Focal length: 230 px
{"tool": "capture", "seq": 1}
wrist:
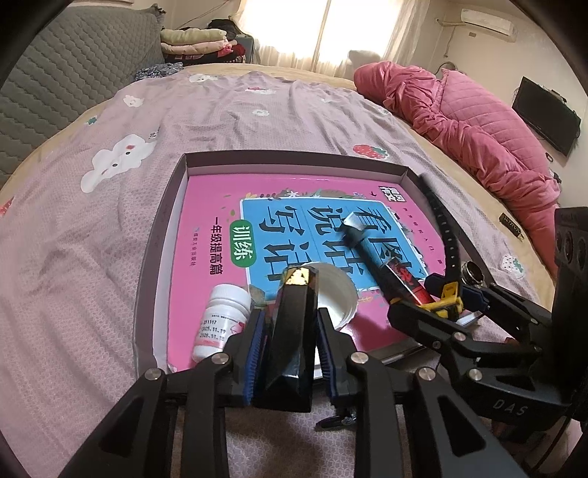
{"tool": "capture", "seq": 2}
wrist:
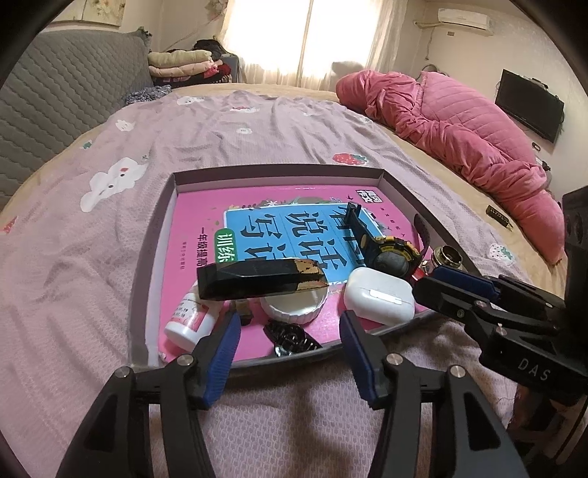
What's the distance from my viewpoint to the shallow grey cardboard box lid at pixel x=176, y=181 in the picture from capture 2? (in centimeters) It's about 24.0 centimeters away.
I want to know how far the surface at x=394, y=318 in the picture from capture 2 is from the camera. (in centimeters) The depth is 14.9 centimeters.
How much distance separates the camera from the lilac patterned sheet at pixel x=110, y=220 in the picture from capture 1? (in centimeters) The depth is 17.2 centimeters.
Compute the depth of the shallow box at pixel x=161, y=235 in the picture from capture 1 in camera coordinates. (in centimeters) Its depth is about 15.0 centimeters.
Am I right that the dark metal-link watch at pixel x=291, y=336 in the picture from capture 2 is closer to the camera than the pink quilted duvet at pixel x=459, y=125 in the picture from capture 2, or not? yes
